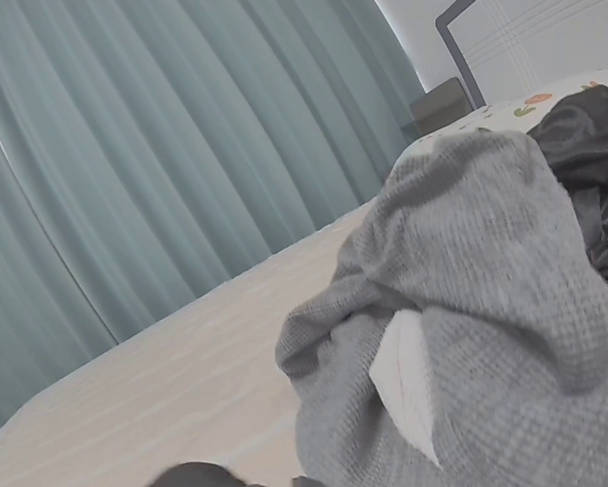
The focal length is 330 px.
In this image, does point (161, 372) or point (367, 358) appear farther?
point (161, 372)

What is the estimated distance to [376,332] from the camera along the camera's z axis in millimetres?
171

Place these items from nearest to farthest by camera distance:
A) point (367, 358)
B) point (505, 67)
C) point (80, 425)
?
point (367, 358) < point (80, 425) < point (505, 67)

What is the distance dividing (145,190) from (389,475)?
1.353 meters

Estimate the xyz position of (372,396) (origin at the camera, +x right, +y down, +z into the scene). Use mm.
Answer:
(33, 68, 136)

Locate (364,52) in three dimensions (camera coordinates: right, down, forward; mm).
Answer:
(265, -824, 1355)

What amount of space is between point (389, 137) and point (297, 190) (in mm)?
482

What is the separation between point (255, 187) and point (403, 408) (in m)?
1.242

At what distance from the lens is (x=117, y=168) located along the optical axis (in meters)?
1.214

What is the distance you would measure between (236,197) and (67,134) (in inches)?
30.65

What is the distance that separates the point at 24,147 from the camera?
1.134 metres

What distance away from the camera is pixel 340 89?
4.455ft

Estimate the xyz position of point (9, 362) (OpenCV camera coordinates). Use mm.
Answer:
(-1467, 520, 1166)

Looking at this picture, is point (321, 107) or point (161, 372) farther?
point (321, 107)

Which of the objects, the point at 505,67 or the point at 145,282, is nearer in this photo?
the point at 505,67

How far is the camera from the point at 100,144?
1.195m

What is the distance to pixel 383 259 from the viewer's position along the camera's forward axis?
0.548 ft

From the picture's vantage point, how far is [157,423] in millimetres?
267

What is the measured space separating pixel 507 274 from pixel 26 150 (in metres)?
1.686

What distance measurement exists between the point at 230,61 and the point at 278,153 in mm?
425

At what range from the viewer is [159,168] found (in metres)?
1.242

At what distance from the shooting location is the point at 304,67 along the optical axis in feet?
4.290

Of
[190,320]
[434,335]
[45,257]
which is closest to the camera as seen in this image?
[434,335]
